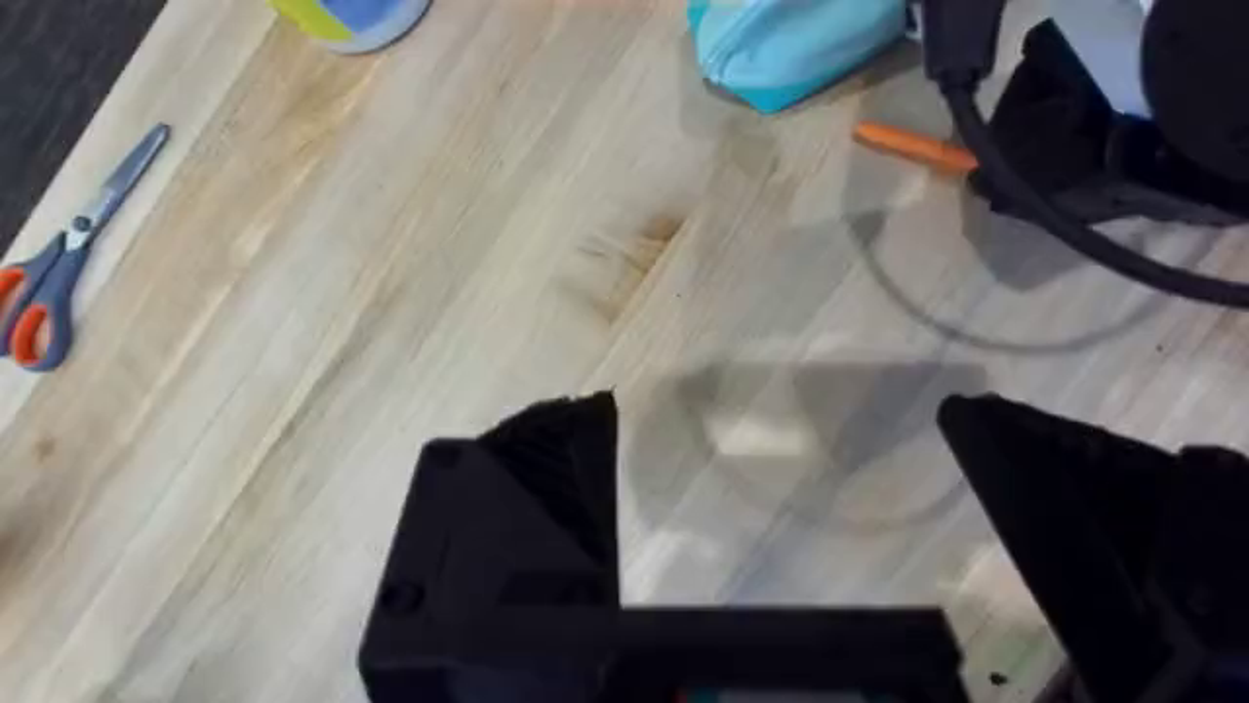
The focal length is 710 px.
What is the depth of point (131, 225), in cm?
49.9
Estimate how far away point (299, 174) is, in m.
0.47
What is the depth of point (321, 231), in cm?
46.4
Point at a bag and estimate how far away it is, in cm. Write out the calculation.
Pixel: (777, 47)
Endpoints: (697, 56), (871, 56)
Size in the image = 871 - 697 = 174 px
Real size ≈ 9.1 cm
Depth = focal length * real size / size in the image = 710 * 9.1 / 174 = 37.1 cm
